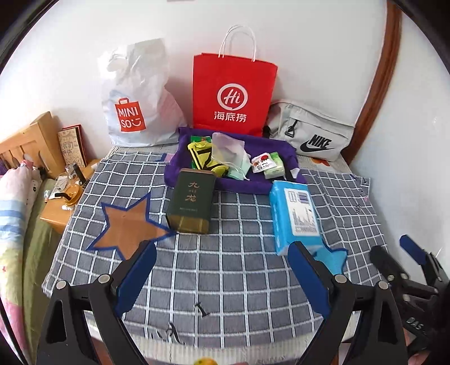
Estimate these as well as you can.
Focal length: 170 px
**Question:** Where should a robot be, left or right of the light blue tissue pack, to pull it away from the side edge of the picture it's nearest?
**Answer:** left

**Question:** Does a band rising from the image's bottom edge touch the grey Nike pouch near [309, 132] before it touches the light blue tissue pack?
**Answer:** no

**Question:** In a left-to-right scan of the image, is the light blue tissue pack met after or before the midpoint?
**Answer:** after

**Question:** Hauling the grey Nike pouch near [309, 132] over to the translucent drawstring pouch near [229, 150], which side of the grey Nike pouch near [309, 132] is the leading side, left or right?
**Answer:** left

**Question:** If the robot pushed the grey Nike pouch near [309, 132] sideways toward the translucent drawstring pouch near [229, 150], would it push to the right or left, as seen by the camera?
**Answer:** left

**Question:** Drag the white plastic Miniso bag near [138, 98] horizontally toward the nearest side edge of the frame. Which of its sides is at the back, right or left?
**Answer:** right

